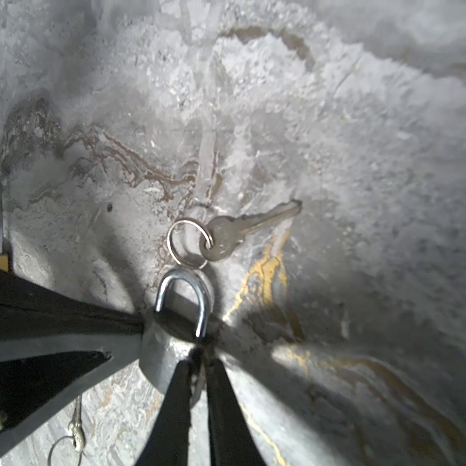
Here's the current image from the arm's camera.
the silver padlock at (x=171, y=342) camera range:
11 centimetres
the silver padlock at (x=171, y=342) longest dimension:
5 centimetres
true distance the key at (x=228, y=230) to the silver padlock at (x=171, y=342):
5 centimetres
